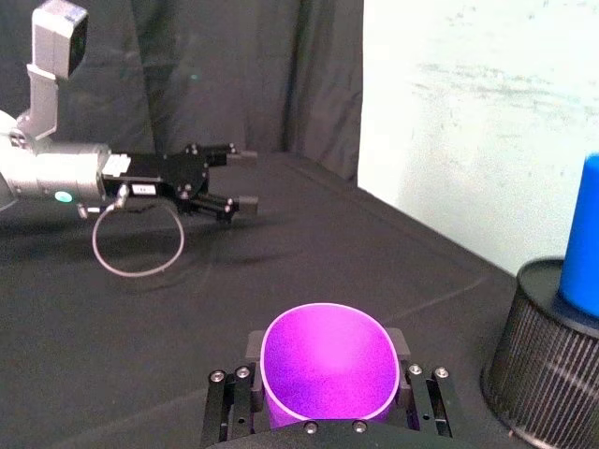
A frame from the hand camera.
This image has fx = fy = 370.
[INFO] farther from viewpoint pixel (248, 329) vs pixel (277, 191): pixel (277, 191)
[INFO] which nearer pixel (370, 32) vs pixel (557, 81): pixel (557, 81)
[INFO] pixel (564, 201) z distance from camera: 606 mm
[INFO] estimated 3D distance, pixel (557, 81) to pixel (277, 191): 486 mm
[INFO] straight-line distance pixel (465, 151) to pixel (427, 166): 124 mm
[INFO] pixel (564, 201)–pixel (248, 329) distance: 574 mm
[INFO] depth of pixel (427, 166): 893 mm
